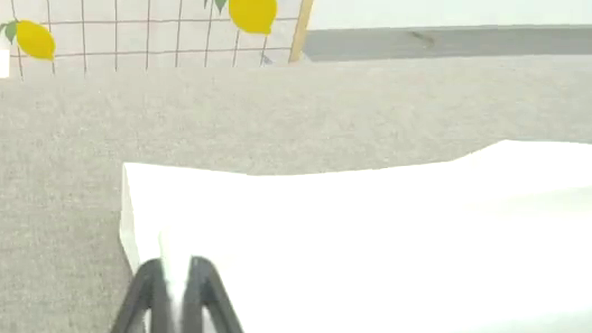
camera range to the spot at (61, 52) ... 81.3 centimetres.
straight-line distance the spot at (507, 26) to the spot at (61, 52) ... 99.6 centimetres.
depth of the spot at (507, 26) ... 139.1 centimetres.
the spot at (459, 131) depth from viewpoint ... 35.7 centimetres.
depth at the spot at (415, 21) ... 127.9 centimetres.
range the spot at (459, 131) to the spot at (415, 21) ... 97.3 centimetres.
